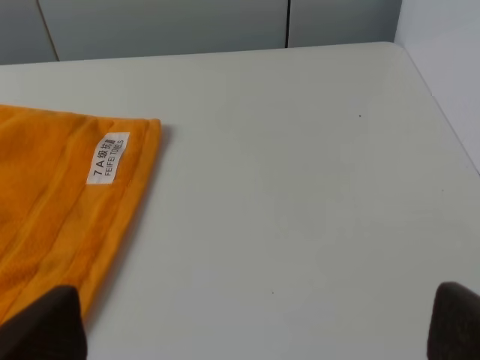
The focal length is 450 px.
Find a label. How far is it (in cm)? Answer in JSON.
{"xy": [109, 157], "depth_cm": 46.9}
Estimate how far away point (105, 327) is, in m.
0.352
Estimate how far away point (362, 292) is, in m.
0.361
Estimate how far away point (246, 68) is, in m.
0.585
